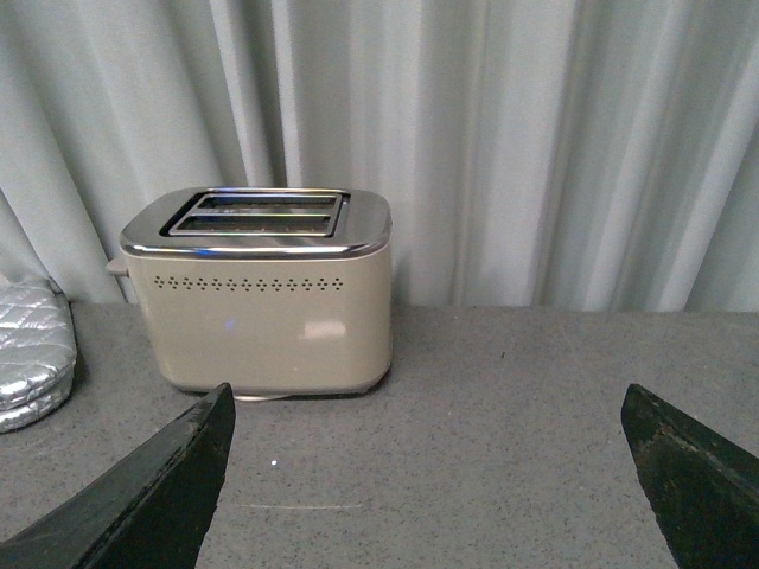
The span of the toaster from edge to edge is 0.235 m.
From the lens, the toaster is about 0.418 m away.
